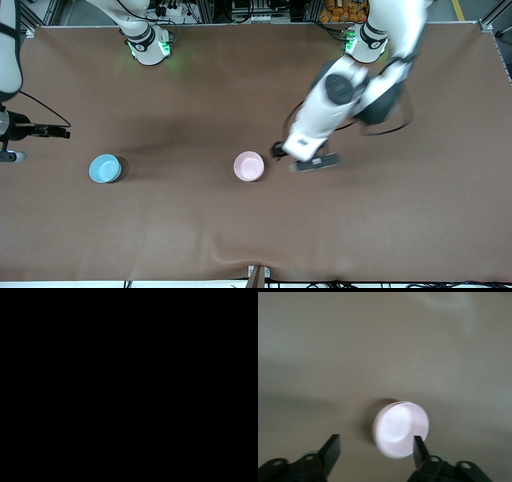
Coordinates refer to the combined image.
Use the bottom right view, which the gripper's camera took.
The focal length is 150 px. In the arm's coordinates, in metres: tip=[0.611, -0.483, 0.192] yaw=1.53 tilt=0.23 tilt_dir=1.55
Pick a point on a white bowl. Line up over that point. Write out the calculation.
White bowl: at (384, 449)
Where the gripper would land: (362, 409)
Gap right in the picture ≈ 0.041 m
Gap up in the picture ≈ -0.082 m
Picture right, in the arm's axes = (cos(yaw), sin(yaw)) = (cos(1.53), sin(1.53)) = (0.041, 0.999)
Picture up, in the arm's axes = (-sin(yaw), cos(yaw)) = (-0.999, 0.041)
Move = gap right × picture right + gap up × picture up = 0.041 × (0.041, 0.999) + (-0.082) × (-0.999, 0.041) = (0.084, 0.038) m
New position = tip + move = (0.611, -0.483) + (0.084, 0.038) = (0.695, -0.445) m
Distance to move = √(0.084² + 0.038²) = 0.092 m
Lined up to begin with (within 0.02 m)? 0.092 ≥ 0.02, so no
